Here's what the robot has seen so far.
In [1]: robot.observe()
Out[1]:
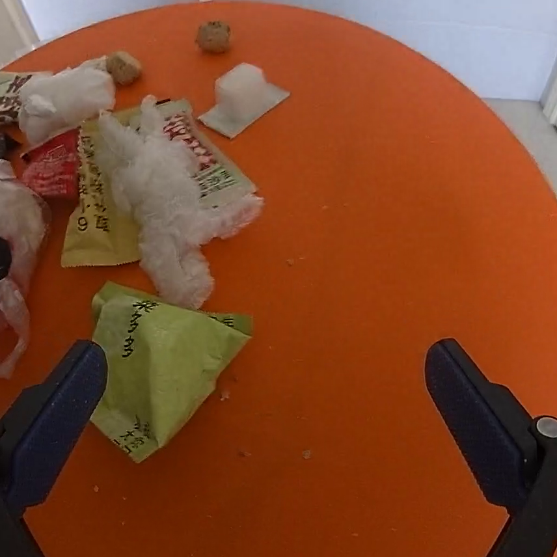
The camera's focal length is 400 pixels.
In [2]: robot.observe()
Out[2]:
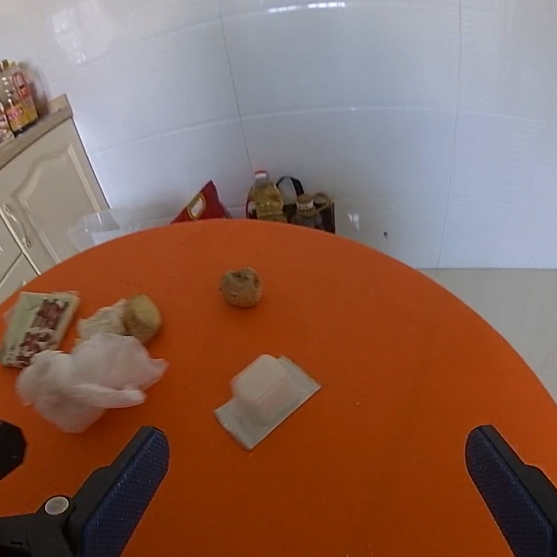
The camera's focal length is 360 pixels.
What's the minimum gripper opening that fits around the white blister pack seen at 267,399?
31 mm, roughly.
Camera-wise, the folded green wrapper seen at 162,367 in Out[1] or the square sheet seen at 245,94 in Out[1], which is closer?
the folded green wrapper
